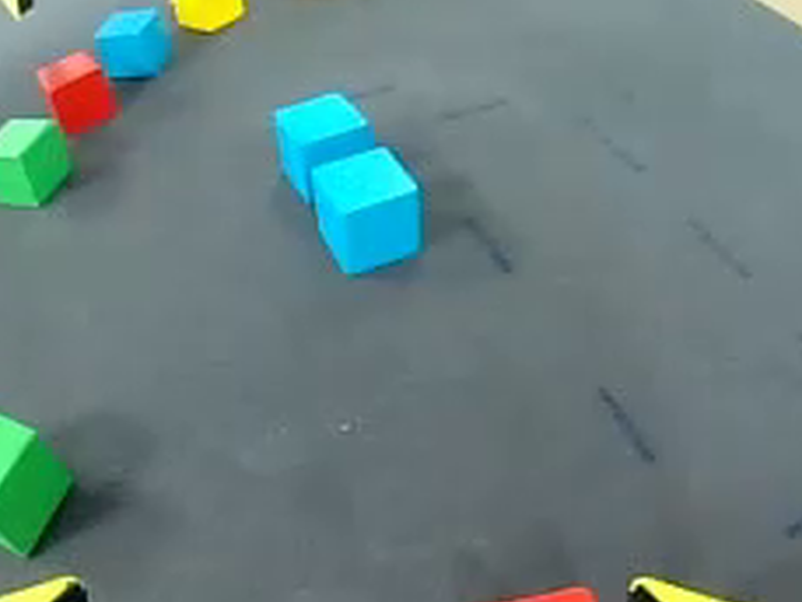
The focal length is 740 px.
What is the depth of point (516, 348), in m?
0.24
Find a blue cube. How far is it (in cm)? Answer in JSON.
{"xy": [365, 197], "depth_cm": 25.1}
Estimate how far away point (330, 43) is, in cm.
39.0
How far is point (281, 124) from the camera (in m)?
0.29
